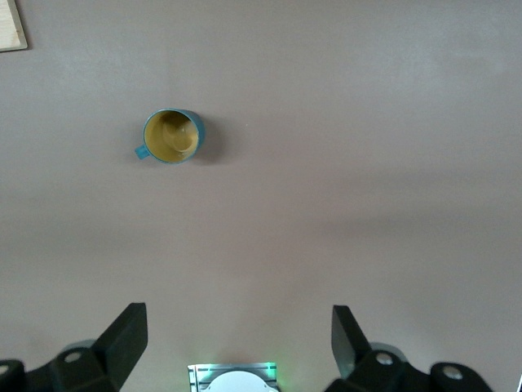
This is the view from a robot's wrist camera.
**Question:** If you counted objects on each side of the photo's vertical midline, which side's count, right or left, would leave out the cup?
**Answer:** right

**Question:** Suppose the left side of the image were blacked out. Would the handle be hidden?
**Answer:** yes

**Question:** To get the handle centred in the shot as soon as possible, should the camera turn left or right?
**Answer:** left

